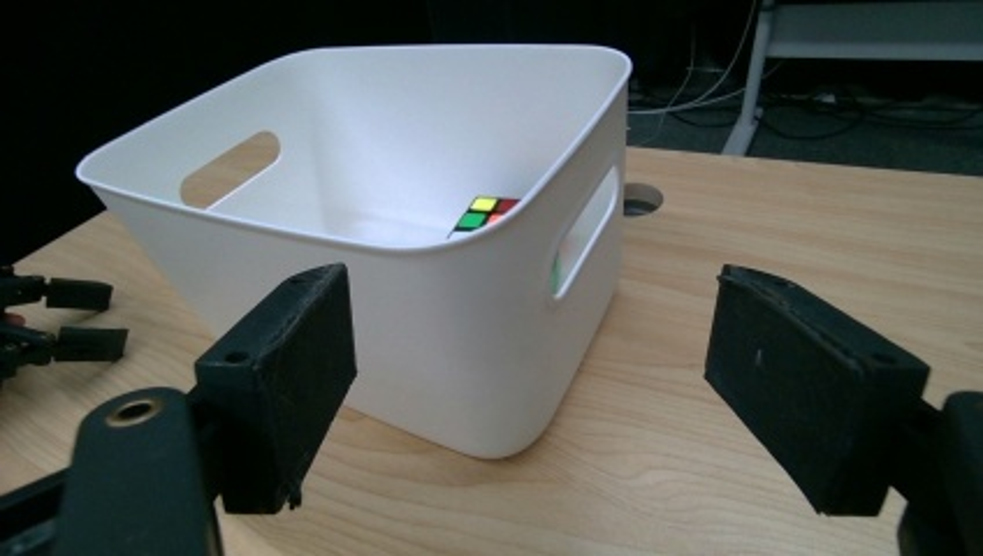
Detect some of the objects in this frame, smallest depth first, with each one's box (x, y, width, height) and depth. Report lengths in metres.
1. rubik's cube: [450, 195, 69, 44], 0.320 m
2. white plastic bin: [77, 44, 554, 415], 0.373 m

